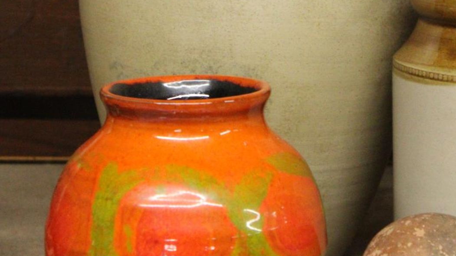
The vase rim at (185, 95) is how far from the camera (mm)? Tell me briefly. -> From the lens, the vase rim at (185, 95) is about 883 millimeters away.
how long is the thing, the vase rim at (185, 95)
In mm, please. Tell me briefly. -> At its longest, the vase rim at (185, 95) measures roughly 95 millimeters.
